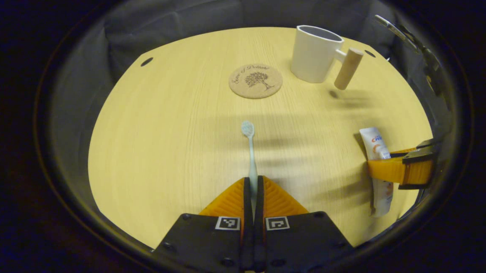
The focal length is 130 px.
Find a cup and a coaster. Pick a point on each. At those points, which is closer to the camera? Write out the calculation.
Cup: pixel (318, 43), depth ≈ 15.4 cm
Coaster: pixel (256, 80), depth ≈ 23.7 cm
Depths: 15.4 < 23.7
Answer: cup
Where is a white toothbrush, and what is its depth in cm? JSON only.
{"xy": [247, 127], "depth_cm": 19.3}
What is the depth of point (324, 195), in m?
0.141
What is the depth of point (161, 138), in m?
0.196
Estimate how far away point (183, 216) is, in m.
0.060
